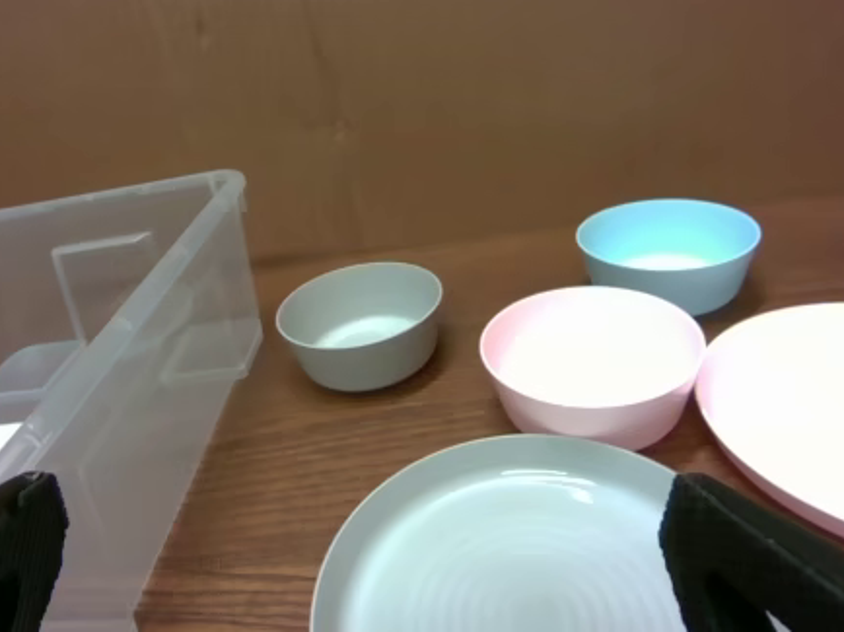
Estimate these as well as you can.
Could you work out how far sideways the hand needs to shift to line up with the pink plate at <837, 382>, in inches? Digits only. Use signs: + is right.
11
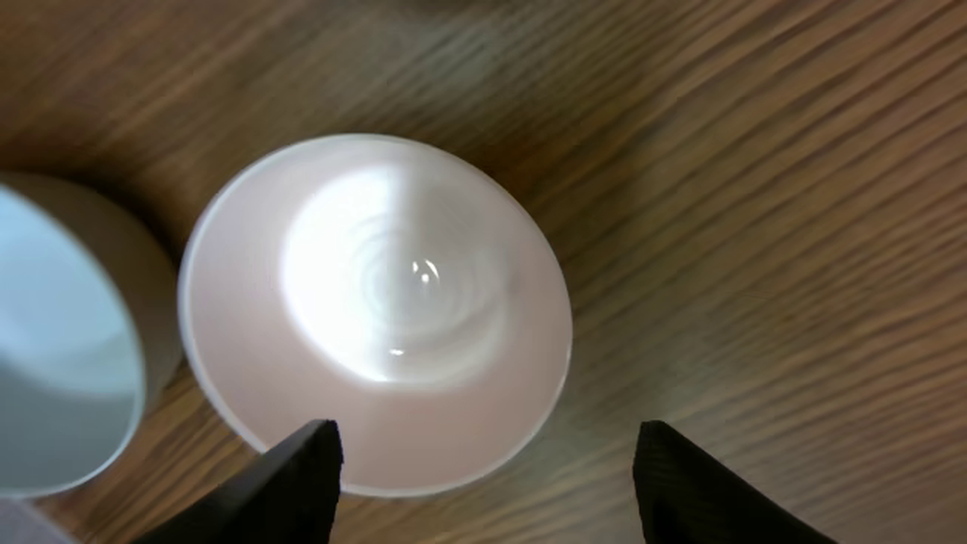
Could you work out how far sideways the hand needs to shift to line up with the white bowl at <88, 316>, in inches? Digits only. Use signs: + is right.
-7
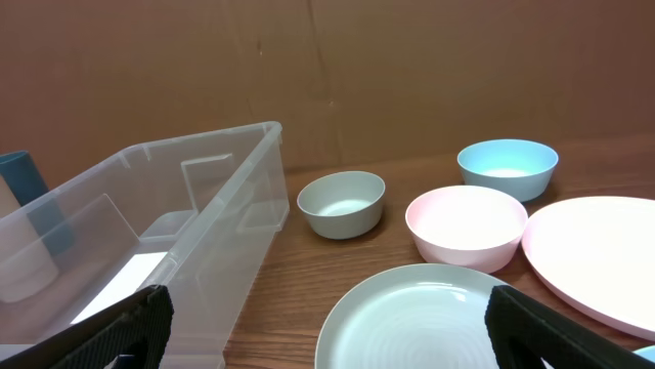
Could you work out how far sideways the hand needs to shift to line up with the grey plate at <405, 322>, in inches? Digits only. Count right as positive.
3
